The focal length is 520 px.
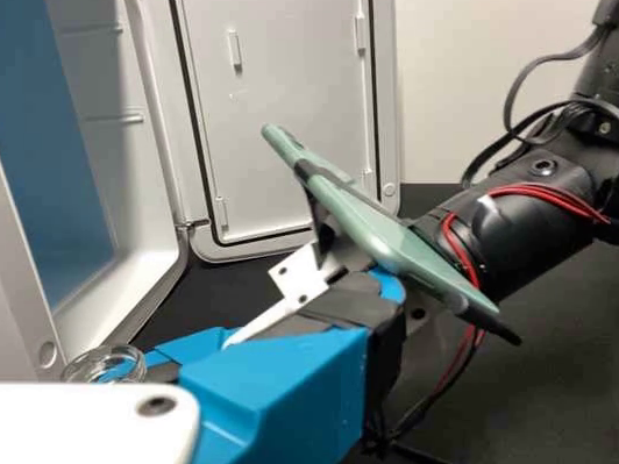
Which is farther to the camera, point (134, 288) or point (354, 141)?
point (354, 141)

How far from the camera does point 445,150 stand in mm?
749

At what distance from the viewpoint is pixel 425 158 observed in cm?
76.0

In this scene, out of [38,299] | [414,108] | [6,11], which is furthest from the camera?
[414,108]

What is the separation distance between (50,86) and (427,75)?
469 mm

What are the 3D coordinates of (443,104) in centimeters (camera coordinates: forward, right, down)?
(72.2, 18.5, -17.7)

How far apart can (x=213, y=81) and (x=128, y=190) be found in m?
0.143

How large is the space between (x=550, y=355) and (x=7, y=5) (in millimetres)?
512

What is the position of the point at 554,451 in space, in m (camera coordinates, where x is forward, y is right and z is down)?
(0.326, 0.149, 0.134)

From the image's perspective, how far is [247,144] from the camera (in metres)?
0.558

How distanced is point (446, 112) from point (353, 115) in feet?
0.645

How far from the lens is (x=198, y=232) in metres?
0.567

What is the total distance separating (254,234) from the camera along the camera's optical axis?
23.28 inches

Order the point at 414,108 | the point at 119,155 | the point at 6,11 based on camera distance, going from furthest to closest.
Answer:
1. the point at 414,108
2. the point at 119,155
3. the point at 6,11

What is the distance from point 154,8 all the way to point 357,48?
21.3 cm

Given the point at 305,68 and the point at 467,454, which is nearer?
the point at 467,454

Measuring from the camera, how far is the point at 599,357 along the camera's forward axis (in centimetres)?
40.1

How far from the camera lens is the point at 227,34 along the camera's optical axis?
51.2 centimetres

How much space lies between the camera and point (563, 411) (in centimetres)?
35.5

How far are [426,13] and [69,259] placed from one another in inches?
20.66

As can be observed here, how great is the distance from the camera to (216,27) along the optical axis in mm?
506

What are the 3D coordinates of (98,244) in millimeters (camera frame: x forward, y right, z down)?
(537, -218, 13)

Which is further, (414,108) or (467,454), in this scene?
(414,108)
